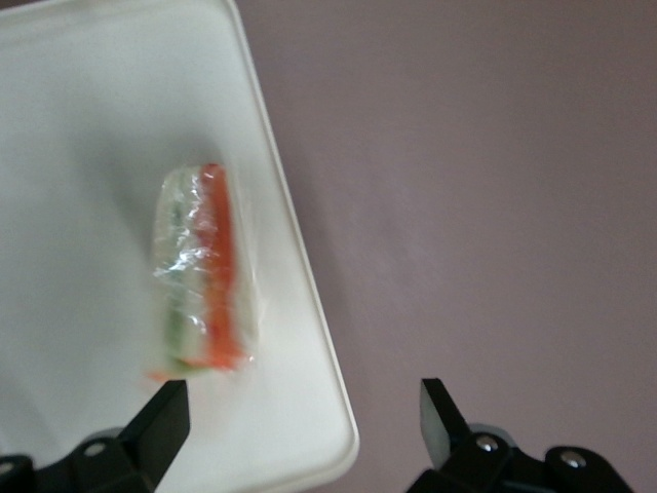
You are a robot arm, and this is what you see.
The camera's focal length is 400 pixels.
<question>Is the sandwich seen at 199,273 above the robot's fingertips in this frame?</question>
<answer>yep</answer>
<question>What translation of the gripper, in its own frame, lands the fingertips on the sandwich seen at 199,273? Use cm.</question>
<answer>left: 7.5, then up: 2.4, then forward: 9.8</answer>
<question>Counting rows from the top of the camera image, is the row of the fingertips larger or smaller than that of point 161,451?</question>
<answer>smaller</answer>
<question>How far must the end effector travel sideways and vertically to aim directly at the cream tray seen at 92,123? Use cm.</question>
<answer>left: 15.1, then up: 12.1</answer>
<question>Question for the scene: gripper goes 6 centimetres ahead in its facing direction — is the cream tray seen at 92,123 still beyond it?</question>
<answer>yep</answer>
